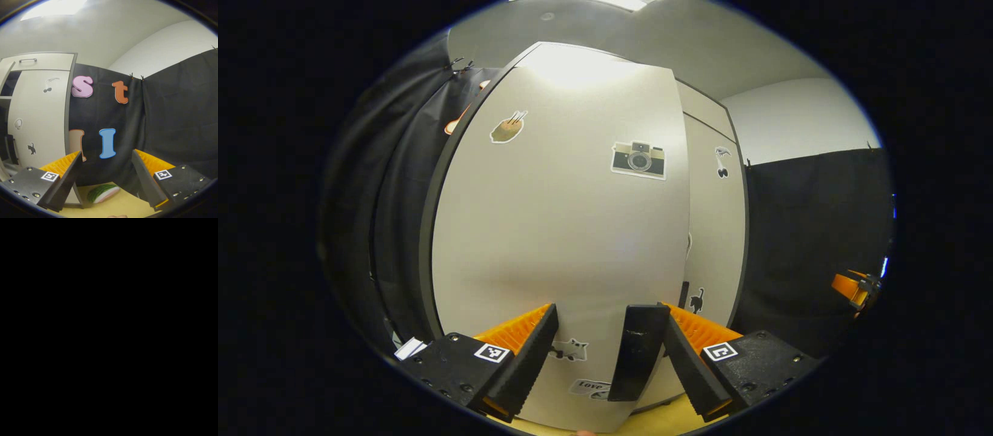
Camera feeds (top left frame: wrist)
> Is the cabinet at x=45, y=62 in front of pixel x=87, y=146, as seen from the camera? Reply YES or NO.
YES
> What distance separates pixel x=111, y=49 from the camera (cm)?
154.8
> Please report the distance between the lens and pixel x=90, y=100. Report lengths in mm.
785
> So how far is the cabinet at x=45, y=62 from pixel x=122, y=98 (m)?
0.743
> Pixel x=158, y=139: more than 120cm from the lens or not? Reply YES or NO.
NO
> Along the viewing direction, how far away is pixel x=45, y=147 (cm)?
27.9
